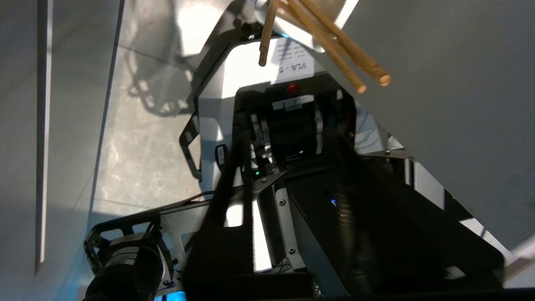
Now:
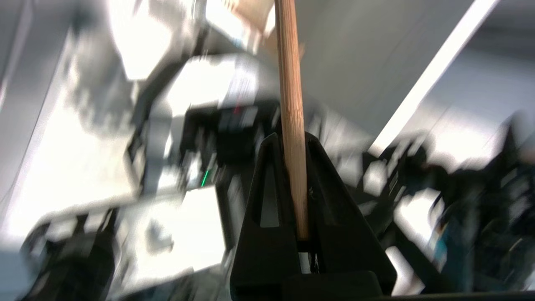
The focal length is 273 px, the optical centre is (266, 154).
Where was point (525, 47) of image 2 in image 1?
out of view
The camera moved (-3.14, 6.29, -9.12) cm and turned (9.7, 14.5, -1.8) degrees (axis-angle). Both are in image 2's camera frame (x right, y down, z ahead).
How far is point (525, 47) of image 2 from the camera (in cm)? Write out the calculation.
Match in image 1: out of view, so can't triangulate
Depth ≈ 55.9 cm
